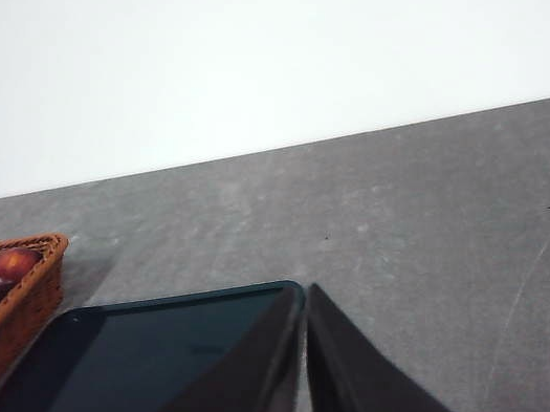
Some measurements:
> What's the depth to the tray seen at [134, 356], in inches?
About 16.9 in.
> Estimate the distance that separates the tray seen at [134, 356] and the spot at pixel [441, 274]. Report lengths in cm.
Somewhere around 28.0 cm.
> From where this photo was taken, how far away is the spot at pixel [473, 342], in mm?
Approximately 343 mm.
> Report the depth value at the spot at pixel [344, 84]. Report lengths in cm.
It's 71.3 cm away.
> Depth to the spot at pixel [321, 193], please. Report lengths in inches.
Somewhere near 23.8 in.
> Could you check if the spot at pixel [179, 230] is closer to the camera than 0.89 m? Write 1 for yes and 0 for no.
1
